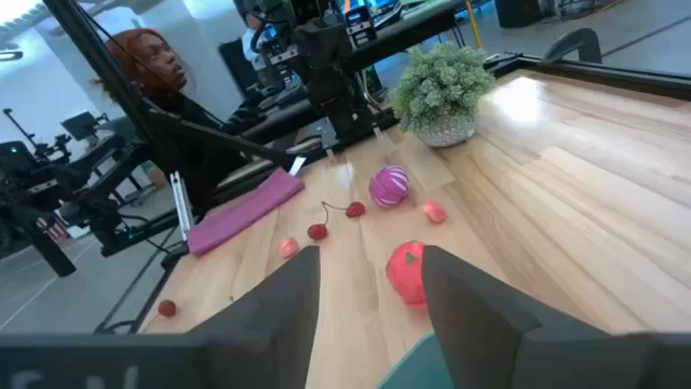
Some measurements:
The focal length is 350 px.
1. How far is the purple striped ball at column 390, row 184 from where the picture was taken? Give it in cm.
44.1 cm from the camera.
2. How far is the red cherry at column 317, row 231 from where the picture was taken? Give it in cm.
46.4 cm from the camera.
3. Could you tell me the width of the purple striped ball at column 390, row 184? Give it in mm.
It's about 55 mm across.
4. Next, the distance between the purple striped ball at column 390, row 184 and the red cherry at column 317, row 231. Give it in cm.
That's roughly 11.3 cm.
